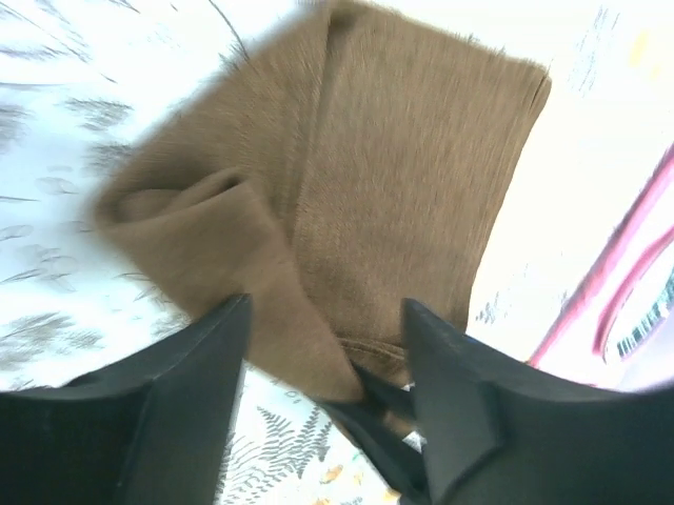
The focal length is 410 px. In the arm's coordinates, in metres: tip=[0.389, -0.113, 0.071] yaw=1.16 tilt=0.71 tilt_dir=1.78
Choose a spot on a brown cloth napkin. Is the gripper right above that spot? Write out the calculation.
Brown cloth napkin: pixel (331, 184)
Going straight down, the gripper lands at: (281, 269)
Offset right in the picture ≈ 0.037 m
Offset up in the picture ≈ 0.025 m
Picture right, in the arm's axes = (cos(yaw), sin(yaw)) = (cos(1.16), sin(1.16)) = (0.399, 0.917)
Picture up, in the arm's axes = (-sin(yaw), cos(yaw)) = (-0.917, 0.399)
Move = offset right × picture right + offset up × picture up = 0.037 × (0.399, 0.917) + 0.025 × (-0.917, 0.399) = (-0.008, 0.044) m
Goal = tip + move = (0.389, -0.113) + (-0.008, 0.044) = (0.381, -0.069) m
Distance to move = √((-0.008)² + 0.044²) = 0.045 m
Lined up (within 0.02 m)? 0.045 ≥ 0.02, so no
